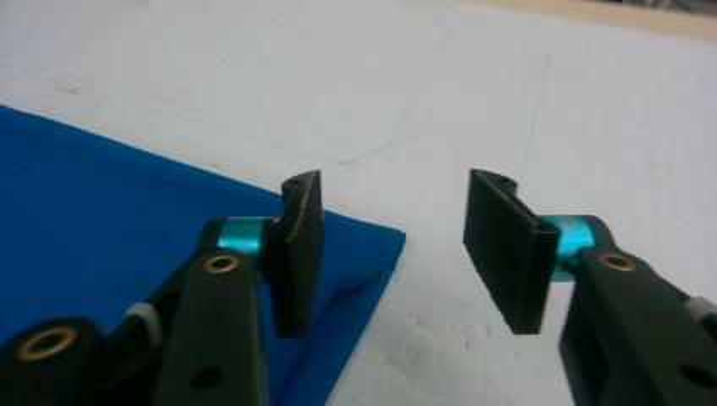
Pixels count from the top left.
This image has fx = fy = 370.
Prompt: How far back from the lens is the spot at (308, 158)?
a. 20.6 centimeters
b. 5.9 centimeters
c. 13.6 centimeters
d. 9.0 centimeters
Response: a

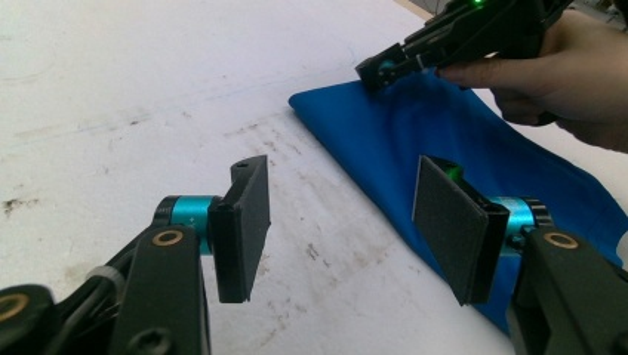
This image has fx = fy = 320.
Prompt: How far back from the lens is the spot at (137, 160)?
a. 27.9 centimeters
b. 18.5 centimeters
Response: b

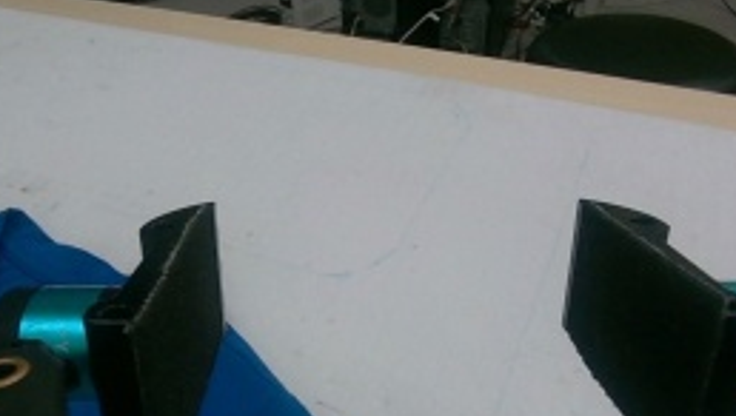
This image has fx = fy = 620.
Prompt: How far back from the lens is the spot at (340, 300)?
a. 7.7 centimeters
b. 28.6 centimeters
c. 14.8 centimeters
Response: b

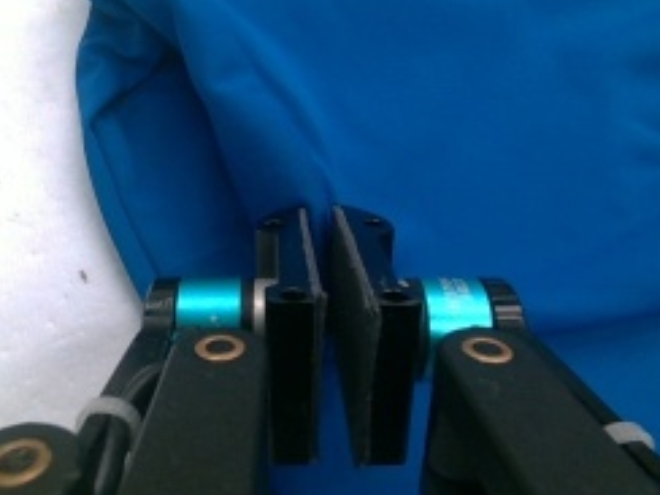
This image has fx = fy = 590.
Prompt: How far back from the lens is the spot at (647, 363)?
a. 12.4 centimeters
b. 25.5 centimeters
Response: a

